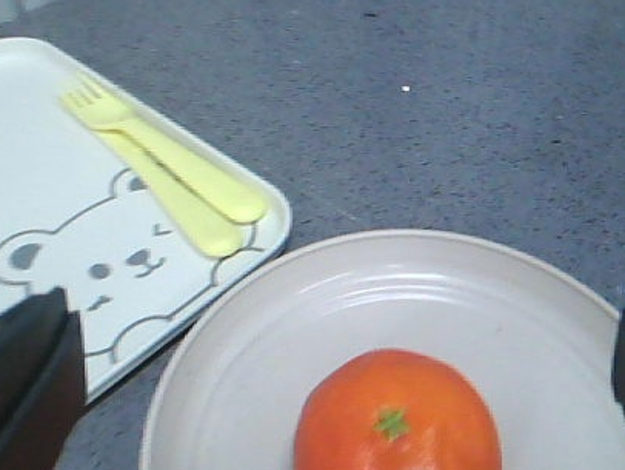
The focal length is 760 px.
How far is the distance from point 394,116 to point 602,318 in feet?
0.569

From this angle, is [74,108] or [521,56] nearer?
[74,108]

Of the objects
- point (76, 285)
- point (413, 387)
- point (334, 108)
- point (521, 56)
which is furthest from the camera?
point (521, 56)

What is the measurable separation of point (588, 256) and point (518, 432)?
0.107m

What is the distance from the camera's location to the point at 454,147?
41.7 cm

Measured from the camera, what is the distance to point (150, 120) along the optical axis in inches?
16.39

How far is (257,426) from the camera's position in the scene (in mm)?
299

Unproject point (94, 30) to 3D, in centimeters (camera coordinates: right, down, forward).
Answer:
(-14.2, -13.4, 49.6)

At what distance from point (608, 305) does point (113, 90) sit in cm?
28.5

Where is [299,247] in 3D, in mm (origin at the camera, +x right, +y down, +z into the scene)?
(-6, 6, 368)

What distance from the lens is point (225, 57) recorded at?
0.476 m

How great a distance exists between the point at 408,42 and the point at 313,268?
0.225 metres

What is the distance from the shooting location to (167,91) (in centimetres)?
45.0

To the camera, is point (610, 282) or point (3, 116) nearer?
point (610, 282)

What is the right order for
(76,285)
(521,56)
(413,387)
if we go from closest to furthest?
(413,387)
(76,285)
(521,56)

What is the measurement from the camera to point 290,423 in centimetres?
30.2

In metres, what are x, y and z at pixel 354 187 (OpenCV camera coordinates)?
(0.022, -0.025, 0.395)

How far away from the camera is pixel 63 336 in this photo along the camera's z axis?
10.0cm

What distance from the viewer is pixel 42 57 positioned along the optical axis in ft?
1.524

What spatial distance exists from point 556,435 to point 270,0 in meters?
0.355

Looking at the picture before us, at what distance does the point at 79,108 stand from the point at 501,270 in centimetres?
24.8

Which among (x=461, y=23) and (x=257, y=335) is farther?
(x=461, y=23)

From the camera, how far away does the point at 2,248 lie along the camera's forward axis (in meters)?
0.361
